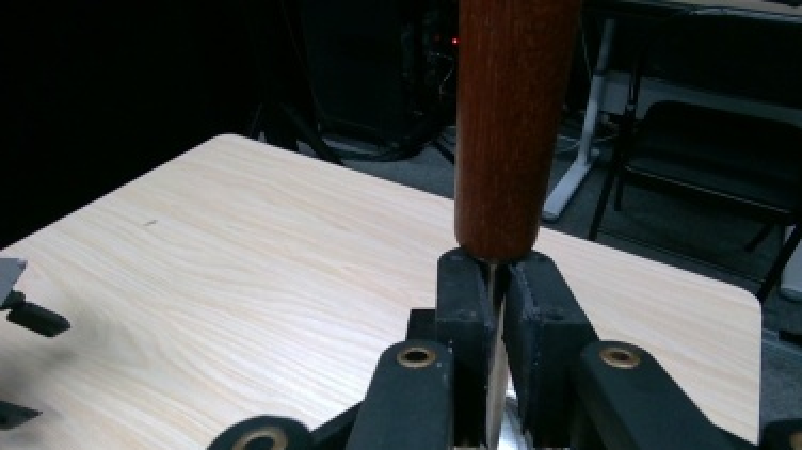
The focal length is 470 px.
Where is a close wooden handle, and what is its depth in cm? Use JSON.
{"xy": [517, 33], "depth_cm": 6.9}
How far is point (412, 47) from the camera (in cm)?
172.6
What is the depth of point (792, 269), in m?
1.363
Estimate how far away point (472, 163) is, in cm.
8.5
